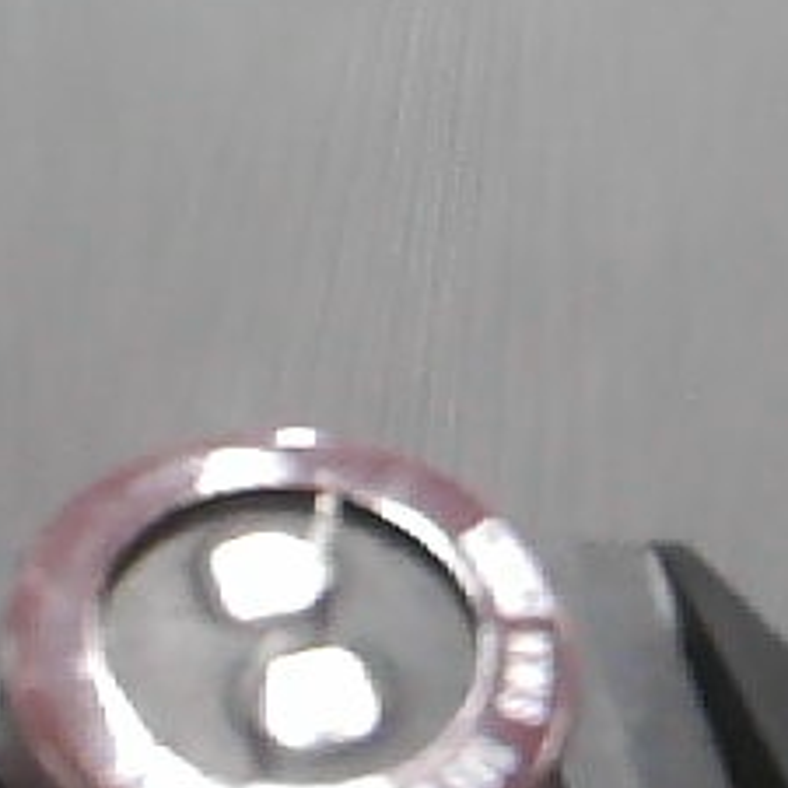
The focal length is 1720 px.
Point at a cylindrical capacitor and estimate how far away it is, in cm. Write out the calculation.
Location: (285, 660)
Opposite edges: (1, 763), (555, 763)
Span in pixels = 555 - 1 = 554 px
Actual span ~ 2.8 cm
Distance from the camera = focal length * actual span / span in pixels = 1720 * 2.8 / 554 = 8.7 cm
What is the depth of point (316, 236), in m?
0.237
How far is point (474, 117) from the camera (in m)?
0.267
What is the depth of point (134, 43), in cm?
27.5
